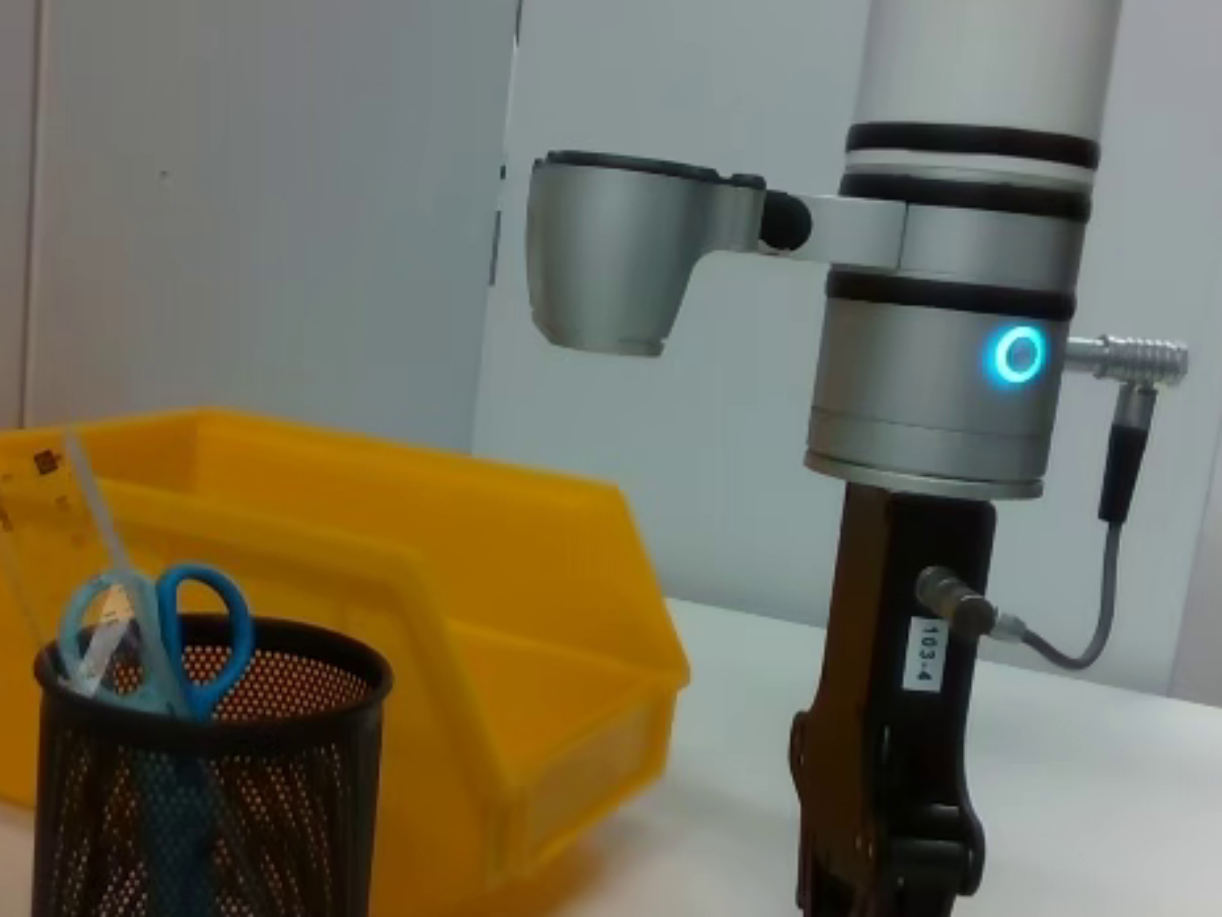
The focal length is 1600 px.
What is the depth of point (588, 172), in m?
0.34
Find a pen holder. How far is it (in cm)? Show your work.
Location: (204, 847)
Opposite edges: (34, 868), (368, 874)
Size in pixels = √((368 - 34)² + (874 - 868)²) = 334 px
True size ≈ 7.6 cm
Distance from the camera = focal length · true size / size in pixels = 1600 · 7.6 / 334 = 36.4 cm
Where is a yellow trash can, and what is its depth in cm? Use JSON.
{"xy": [496, 581], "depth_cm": 57.5}
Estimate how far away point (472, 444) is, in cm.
95.0
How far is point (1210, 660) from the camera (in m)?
2.32
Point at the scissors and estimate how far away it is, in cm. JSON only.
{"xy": [169, 689], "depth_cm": 36.8}
